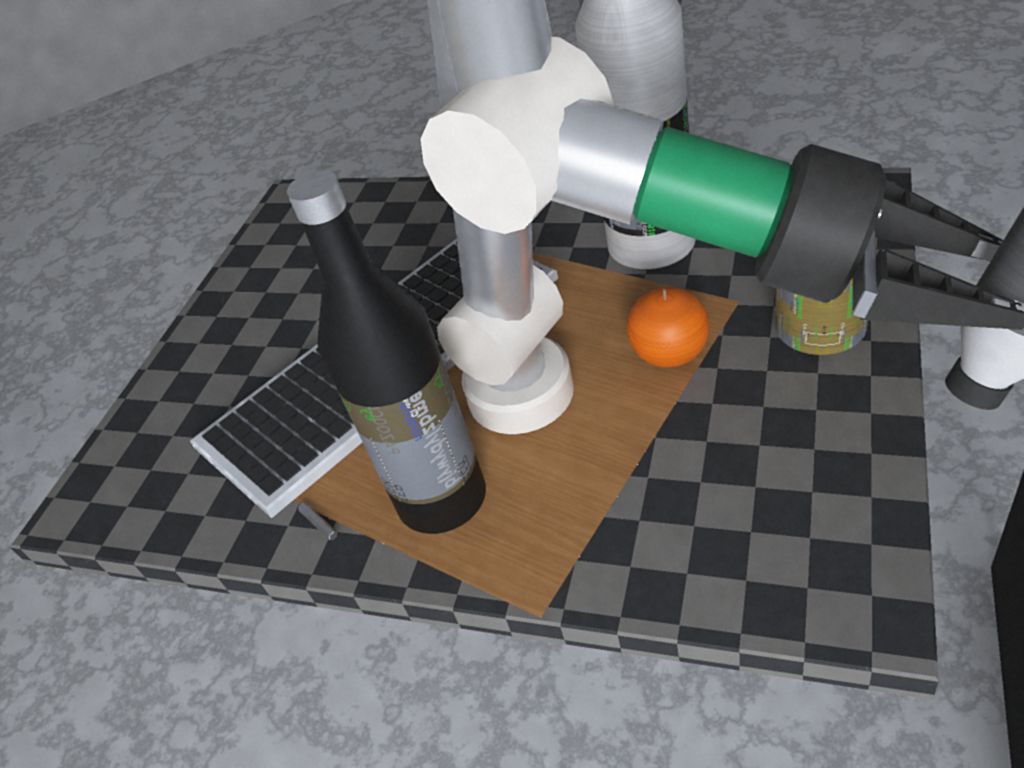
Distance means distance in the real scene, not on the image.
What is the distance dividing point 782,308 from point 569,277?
0.23 metres

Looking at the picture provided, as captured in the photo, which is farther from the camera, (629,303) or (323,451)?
(629,303)

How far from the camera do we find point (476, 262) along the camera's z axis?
64.5 cm

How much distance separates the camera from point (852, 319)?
0.72 meters

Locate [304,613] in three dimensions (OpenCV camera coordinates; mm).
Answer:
(-358, 396, 1550)

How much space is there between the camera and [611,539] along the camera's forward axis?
0.67 m

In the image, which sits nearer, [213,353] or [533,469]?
[533,469]

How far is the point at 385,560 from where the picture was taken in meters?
0.70

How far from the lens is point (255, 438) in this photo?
0.80 metres

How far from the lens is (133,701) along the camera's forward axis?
1.50 metres

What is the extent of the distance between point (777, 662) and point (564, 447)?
23.9cm

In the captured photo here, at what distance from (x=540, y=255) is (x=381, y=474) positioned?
0.35 meters

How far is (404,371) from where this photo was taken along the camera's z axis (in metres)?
0.59

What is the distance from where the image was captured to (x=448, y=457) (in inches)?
25.86

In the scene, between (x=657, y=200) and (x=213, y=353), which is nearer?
(x=657, y=200)

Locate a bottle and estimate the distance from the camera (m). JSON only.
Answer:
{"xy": [388, 370], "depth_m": 0.580}

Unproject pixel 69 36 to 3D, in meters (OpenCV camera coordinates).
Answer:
(-1.527, -1.199, 3.098)

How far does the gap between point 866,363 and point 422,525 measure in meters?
0.39
